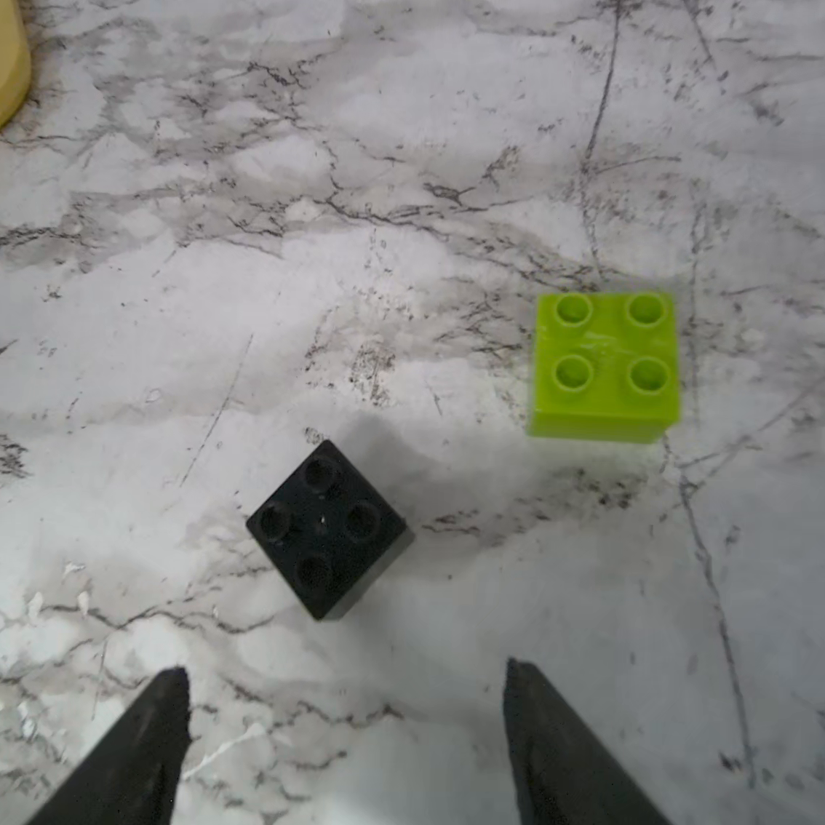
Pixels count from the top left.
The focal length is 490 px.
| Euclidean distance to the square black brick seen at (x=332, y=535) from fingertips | 38mm |
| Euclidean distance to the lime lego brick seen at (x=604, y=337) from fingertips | 99mm |
